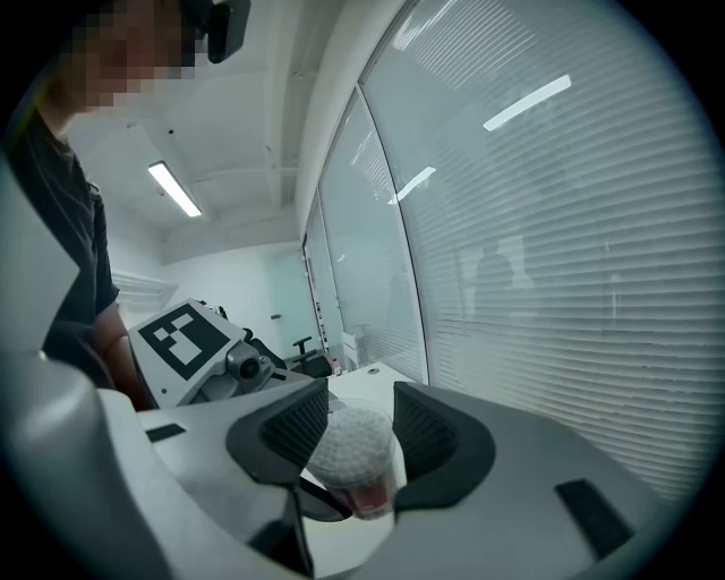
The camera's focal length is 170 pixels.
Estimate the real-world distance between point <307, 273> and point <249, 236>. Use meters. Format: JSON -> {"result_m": 1.37}
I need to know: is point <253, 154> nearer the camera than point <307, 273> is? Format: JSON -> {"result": true}
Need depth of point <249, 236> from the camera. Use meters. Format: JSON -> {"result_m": 2.88}
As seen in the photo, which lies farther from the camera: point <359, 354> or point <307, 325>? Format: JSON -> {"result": "point <307, 325>"}
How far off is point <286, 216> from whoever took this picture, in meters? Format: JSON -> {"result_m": 3.16}
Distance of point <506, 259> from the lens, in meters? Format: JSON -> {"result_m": 0.33}
